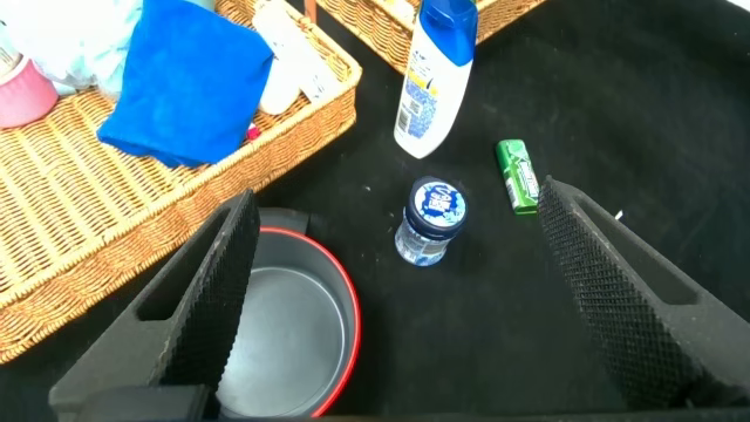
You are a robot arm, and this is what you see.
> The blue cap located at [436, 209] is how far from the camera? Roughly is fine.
29 cm.
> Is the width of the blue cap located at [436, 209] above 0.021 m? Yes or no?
Yes.
